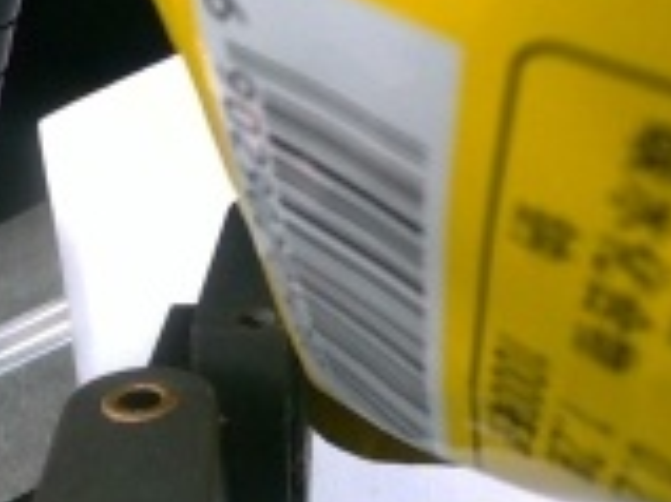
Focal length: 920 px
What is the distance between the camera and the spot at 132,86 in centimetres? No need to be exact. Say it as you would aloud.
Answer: Thirty-eight centimetres.
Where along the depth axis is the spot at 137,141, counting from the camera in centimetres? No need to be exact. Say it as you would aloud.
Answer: Thirty-five centimetres.
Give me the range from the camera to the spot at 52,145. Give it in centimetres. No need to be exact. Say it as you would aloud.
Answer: Thirty-seven centimetres.
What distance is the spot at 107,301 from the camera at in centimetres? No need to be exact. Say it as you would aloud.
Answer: Thirty centimetres.
